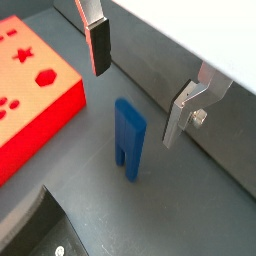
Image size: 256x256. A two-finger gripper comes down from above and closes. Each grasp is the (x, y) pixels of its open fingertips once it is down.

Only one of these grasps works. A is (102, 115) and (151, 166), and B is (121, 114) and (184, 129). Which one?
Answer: A

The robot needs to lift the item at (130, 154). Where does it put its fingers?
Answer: [[107, 154], [146, 118]]

